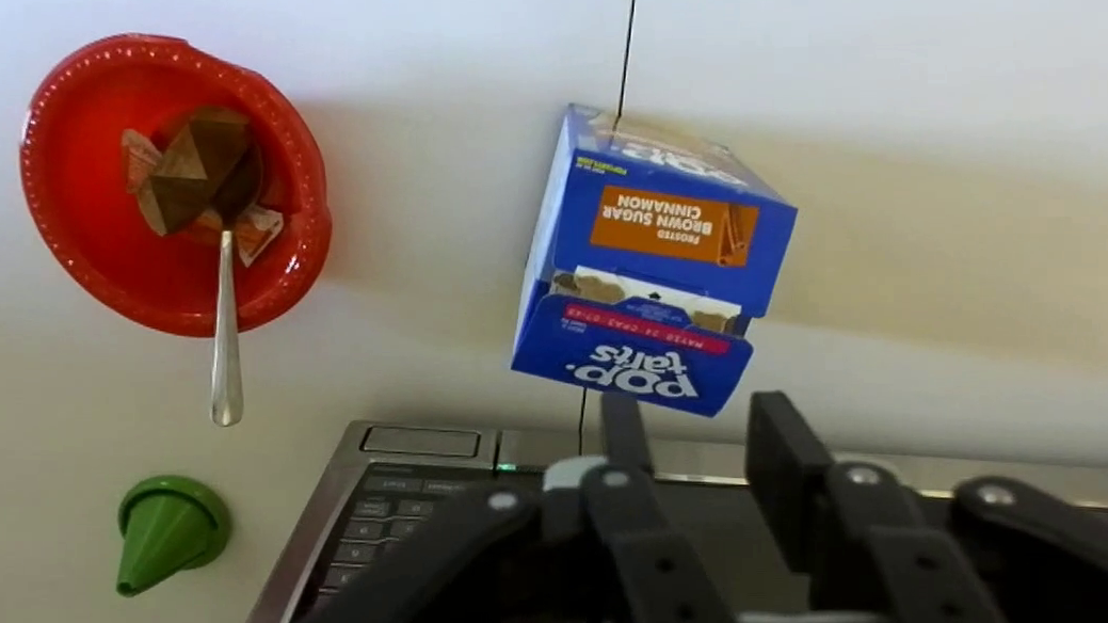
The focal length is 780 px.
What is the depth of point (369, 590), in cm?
9.9
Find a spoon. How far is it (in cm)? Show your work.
Position in the image: (227, 335)
Opposite edges: (217, 423), (239, 157)
Size in the image = √((239 - 217)² + (423 - 157)²) = 267 px
Physical size ≈ 14.2 cm
Depth = focal length · physical size / size in the image = 780 · 14.2 / 267 = 41.5 cm
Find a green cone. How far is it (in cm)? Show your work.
Position in the image: (174, 538)
Opposite edges: (142, 480), (181, 571)
Size in the image = √((181 - 142)² + (571 - 480)²) = 99 px
Physical size ≈ 6.4 cm
Depth = focal length · physical size / size in the image = 780 · 6.4 / 99 = 50.4 cm
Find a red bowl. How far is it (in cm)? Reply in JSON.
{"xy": [106, 228], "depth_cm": 41.3}
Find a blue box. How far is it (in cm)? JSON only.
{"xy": [675, 228], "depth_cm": 29.8}
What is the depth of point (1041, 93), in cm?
41.1
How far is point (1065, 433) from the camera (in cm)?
49.4
